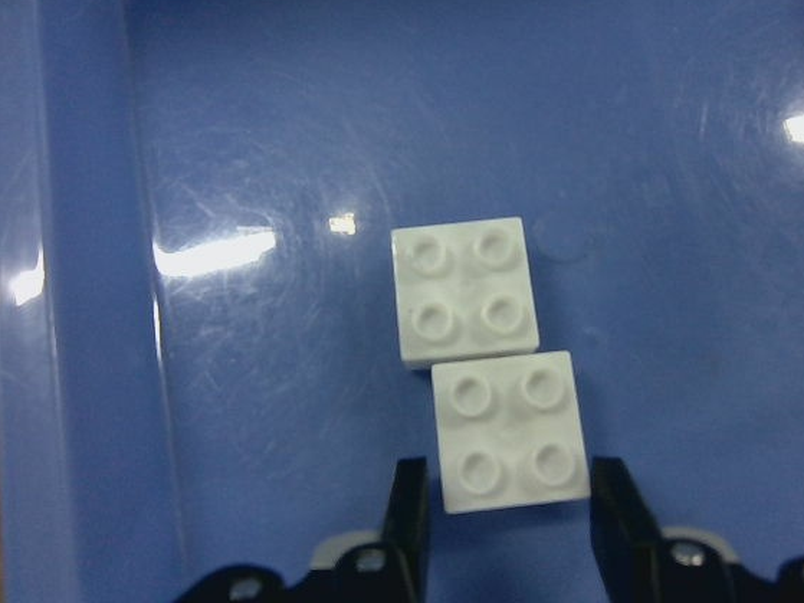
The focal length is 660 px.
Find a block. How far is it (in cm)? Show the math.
Position in the image: (506, 412)
Endpoints: (501, 358), (517, 504)
Apparent size = sqrt((517 - 501)^2 + (504 - 358)^2) = 147 px
True size ≈ 3.1 cm
Depth = focal length * true size / apparent size = 660 * 3.1 / 147 = 13.9 cm
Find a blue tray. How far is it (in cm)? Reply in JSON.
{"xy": [279, 85], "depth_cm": 19.2}
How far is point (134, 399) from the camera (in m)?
0.160
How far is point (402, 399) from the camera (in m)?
0.166
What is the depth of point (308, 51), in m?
0.195
